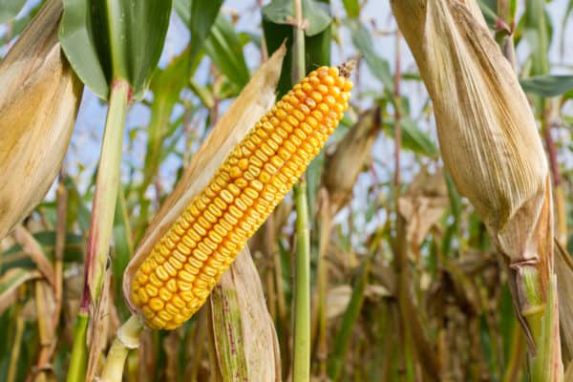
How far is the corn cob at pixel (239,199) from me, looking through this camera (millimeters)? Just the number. 501
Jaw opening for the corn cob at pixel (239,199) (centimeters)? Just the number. 4.0
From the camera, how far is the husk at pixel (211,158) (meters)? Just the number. 0.554
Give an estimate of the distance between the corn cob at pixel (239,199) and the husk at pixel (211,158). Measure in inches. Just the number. 2.5
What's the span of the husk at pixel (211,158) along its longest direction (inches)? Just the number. 7.9
